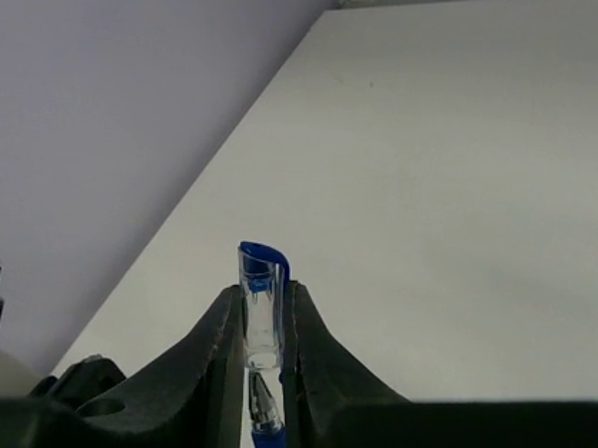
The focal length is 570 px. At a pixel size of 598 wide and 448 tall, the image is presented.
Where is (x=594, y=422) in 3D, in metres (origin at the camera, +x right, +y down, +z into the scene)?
(0.018, 0.012, 0.034)

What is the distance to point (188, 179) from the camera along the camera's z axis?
29.76 inches

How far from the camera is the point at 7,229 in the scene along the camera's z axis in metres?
0.62

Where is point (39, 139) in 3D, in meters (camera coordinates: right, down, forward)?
(-0.288, -0.094, 0.619)

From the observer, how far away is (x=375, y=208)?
535 millimetres

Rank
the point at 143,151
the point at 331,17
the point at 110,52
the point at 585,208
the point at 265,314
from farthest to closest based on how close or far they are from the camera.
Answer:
the point at 331,17 → the point at 143,151 → the point at 110,52 → the point at 585,208 → the point at 265,314

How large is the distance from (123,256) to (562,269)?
0.52m

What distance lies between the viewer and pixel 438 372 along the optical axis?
405 mm

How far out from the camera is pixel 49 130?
62.5 cm

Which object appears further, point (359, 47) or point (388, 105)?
point (359, 47)

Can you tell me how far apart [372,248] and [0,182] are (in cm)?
40.6

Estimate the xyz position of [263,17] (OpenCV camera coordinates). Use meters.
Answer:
(-0.049, -0.285, 0.782)

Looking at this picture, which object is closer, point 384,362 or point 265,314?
point 265,314

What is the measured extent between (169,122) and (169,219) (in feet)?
0.41

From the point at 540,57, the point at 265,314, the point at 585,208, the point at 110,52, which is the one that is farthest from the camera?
the point at 110,52

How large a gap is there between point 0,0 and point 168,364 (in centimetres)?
60.6

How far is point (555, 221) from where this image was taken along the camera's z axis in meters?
0.43

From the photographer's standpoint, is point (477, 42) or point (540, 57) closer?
point (540, 57)

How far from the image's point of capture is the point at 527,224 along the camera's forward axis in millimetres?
438

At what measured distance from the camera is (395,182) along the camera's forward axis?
0.54 metres

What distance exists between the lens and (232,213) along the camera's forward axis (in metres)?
0.65

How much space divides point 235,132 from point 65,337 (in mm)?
339

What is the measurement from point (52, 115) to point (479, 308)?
493mm
